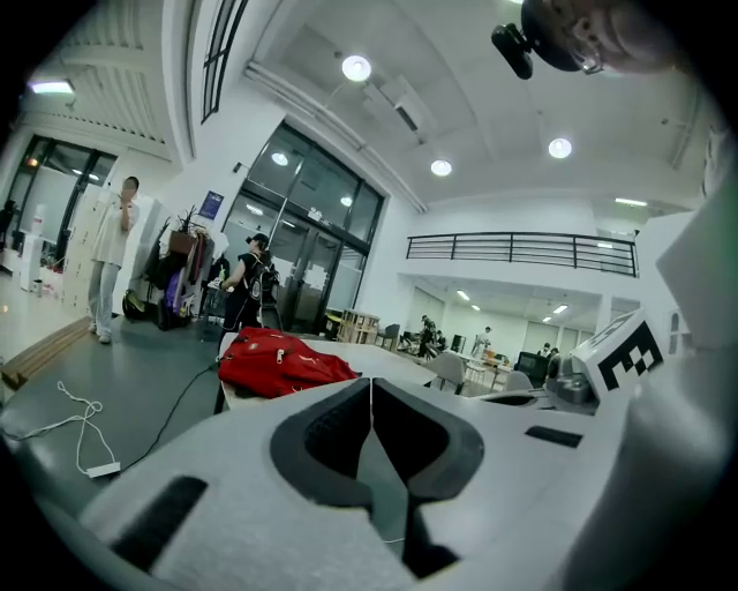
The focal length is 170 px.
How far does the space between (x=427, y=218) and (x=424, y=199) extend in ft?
2.435

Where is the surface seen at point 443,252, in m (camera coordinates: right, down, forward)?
(2.128, -1.235, 4.691)

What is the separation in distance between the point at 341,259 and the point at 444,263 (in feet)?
9.158

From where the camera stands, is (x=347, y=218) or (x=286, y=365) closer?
(x=286, y=365)

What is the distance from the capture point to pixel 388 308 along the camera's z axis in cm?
529.9

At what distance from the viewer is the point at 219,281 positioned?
2.049m

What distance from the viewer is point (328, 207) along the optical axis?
4.020m

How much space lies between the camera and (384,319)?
526.5 centimetres

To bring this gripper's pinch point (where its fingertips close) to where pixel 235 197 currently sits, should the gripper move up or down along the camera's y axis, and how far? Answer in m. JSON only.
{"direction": "up", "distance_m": 1.872}

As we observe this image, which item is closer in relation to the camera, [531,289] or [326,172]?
[531,289]

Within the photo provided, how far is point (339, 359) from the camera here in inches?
30.35

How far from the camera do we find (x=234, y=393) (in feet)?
1.175

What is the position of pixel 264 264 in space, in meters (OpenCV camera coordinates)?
(-1.021, -0.299, 1.551)

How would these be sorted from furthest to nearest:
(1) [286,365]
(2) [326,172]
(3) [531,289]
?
(2) [326,172], (3) [531,289], (1) [286,365]

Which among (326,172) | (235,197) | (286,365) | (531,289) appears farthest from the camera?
(326,172)

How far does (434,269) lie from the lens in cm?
469.7

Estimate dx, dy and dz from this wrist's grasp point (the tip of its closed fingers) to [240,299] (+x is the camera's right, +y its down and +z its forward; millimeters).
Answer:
(-1297, -11, 1413)

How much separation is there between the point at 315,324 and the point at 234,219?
2.903 meters

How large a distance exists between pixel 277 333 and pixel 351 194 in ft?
15.751

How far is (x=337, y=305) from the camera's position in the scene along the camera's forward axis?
4590 millimetres

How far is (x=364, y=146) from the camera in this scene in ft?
11.472

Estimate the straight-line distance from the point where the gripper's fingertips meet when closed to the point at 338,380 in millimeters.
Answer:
567

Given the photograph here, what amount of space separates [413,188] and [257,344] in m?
6.128

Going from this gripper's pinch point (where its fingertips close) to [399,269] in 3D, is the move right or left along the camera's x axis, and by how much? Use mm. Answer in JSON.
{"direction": "right", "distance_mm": 965}

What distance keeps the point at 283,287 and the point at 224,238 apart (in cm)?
154.3

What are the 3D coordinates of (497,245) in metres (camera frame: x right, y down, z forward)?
(3.217, -1.254, 3.703)

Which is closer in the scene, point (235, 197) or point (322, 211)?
point (235, 197)
